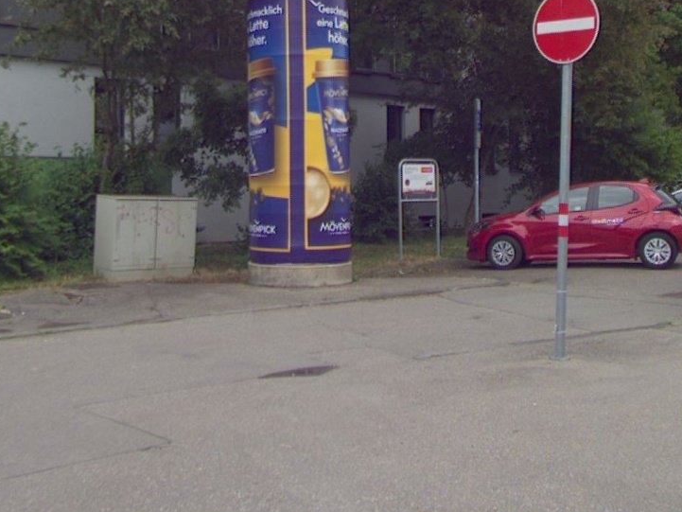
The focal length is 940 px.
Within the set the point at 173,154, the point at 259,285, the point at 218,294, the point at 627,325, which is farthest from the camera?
the point at 173,154

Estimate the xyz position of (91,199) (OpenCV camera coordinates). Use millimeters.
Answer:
(-3972, -866, 14720)

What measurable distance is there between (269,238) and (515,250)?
582 cm

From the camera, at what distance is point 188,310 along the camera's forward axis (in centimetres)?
1061

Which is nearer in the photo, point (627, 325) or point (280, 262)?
point (627, 325)

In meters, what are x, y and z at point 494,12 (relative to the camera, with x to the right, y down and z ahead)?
(3.14, -4.83, 19.17)

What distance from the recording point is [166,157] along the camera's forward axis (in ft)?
55.7

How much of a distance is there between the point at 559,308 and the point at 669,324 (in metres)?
1.64

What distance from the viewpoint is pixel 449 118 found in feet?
80.8

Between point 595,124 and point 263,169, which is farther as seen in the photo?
point 595,124

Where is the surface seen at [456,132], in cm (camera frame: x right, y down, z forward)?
(294, -305, 2407)

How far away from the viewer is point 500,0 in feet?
60.2

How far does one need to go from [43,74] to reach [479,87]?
937cm

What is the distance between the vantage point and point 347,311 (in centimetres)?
1043

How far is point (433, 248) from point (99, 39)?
31.9 feet

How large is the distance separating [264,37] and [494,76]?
10995 mm

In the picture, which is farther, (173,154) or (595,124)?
(595,124)

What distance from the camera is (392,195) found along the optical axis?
2117 centimetres

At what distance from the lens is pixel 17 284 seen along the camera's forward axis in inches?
471

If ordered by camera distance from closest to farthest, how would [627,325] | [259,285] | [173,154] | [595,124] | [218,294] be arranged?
[627,325]
[218,294]
[259,285]
[173,154]
[595,124]

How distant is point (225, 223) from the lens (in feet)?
71.5

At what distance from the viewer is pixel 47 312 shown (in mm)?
10437

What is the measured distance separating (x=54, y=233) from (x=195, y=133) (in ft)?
14.7
